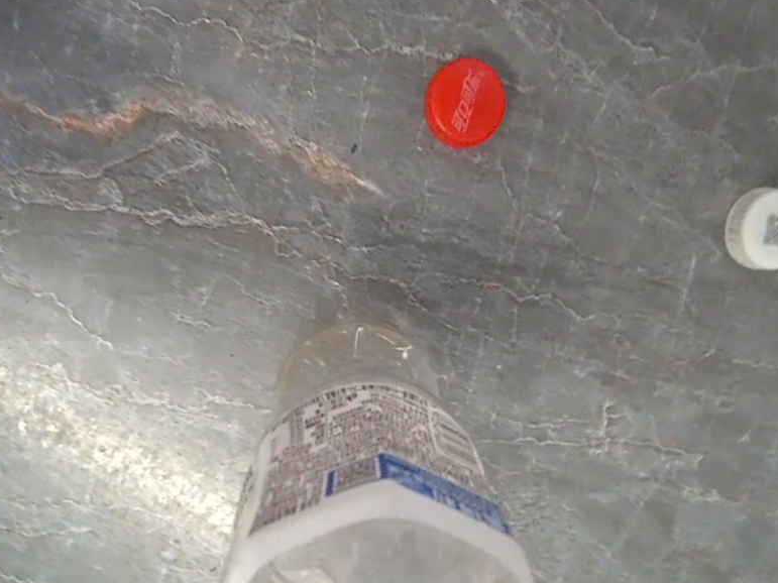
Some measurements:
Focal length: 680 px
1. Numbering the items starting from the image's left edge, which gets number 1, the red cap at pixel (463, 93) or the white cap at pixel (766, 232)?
the red cap
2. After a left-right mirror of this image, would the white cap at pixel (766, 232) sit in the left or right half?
left
